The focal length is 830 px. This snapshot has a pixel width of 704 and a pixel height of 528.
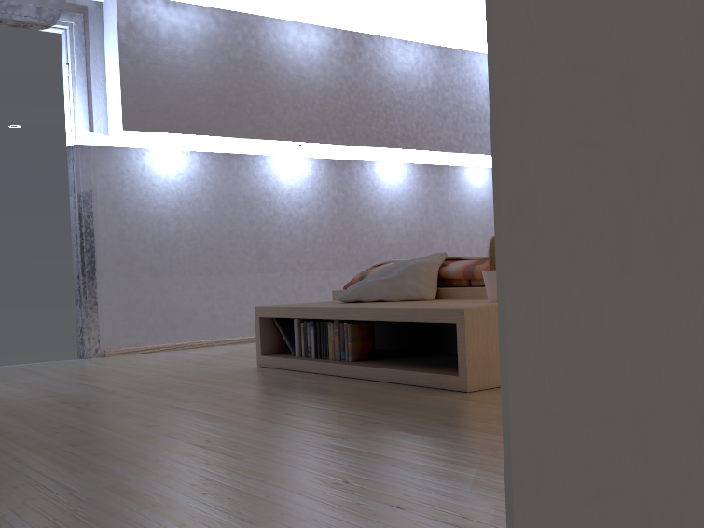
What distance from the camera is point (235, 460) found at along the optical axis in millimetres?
2028

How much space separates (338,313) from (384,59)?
10.4ft

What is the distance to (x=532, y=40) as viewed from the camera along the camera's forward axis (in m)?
1.12

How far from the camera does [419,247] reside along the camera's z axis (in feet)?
21.9

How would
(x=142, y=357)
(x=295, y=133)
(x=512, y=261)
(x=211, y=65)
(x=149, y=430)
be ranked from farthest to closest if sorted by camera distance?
(x=295, y=133) > (x=211, y=65) > (x=142, y=357) > (x=149, y=430) > (x=512, y=261)

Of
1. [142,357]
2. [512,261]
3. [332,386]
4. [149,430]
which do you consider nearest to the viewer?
[512,261]

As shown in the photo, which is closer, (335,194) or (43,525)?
(43,525)

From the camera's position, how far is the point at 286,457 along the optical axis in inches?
80.1

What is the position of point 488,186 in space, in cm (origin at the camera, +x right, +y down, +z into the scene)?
(117, -67, 717)

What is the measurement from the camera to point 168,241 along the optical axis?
5.36m

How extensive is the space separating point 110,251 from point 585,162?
435cm

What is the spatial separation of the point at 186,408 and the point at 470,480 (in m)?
1.43

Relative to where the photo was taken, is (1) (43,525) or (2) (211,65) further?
(2) (211,65)

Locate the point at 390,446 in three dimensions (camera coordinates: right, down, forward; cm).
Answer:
(10, 47, 212)

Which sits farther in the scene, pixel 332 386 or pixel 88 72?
pixel 88 72

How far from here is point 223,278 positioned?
18.3 feet

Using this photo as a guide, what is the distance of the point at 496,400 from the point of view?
279cm

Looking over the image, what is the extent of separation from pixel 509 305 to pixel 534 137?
0.23m

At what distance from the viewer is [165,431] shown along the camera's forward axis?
8.07 ft

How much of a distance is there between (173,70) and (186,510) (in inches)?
160

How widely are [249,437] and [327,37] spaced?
4.16 m

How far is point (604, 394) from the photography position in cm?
119

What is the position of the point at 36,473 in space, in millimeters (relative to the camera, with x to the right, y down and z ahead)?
(-765, 508, 1971)
